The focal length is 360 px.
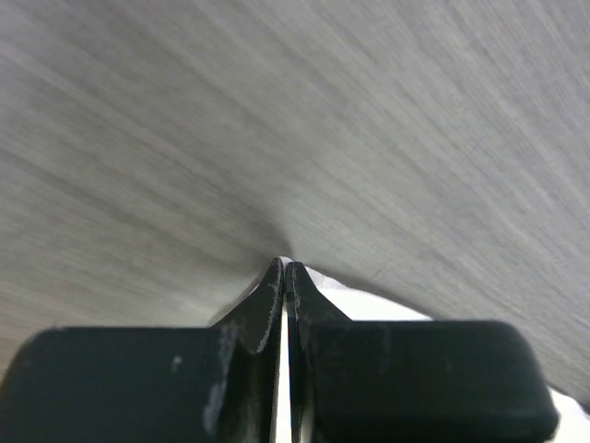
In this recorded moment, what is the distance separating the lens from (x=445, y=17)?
0.14m

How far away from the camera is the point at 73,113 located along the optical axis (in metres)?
0.11

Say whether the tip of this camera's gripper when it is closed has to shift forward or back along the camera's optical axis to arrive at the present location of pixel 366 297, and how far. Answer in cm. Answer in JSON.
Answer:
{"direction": "forward", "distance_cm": 2.6}

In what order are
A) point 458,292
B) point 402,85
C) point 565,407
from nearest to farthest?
point 402,85
point 458,292
point 565,407

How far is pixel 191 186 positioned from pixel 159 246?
0.085ft

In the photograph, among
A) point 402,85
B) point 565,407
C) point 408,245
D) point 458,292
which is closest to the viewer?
point 402,85

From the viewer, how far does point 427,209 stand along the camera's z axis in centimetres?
17.1

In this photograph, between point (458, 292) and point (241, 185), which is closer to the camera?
point (241, 185)

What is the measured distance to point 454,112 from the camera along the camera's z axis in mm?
157

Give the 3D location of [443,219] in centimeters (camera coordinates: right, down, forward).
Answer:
(7.2, -0.2, 17.6)

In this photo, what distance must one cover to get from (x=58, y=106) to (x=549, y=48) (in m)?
0.20

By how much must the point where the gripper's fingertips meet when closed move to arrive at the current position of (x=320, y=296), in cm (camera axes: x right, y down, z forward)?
(1.0, 0.2, -4.7)

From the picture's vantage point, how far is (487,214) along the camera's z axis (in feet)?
0.60

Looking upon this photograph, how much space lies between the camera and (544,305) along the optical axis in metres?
0.23

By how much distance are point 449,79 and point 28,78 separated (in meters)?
0.15

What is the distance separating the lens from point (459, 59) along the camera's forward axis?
14.9 cm

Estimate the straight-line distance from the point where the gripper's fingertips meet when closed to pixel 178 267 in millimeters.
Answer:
43

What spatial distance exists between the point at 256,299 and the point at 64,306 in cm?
8.1

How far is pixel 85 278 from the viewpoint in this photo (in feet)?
0.43

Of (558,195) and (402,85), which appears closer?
(402,85)

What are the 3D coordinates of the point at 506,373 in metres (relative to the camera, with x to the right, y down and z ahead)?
(0.019, 0.013, 0.032)

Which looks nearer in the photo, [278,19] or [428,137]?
[278,19]

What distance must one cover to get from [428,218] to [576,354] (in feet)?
0.63

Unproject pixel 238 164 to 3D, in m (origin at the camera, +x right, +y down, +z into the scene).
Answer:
(-0.021, -0.022, 0.135)

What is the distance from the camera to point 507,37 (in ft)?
0.50

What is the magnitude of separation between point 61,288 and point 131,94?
7.3 centimetres

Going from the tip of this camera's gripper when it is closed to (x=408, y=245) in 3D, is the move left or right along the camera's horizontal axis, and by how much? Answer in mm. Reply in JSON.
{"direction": "right", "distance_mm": 58}
